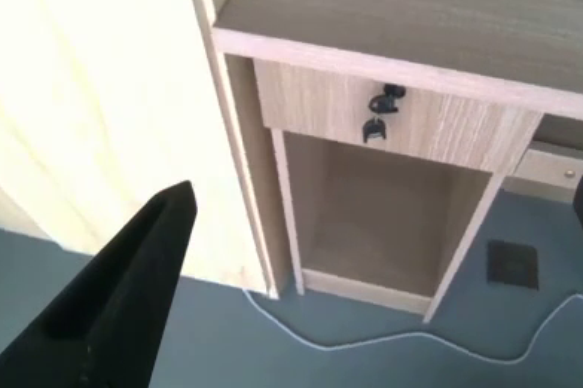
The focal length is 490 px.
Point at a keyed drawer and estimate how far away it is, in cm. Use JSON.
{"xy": [451, 130], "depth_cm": 51.1}
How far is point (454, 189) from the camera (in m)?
0.943
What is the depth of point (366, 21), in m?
0.459
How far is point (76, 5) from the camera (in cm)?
45.2
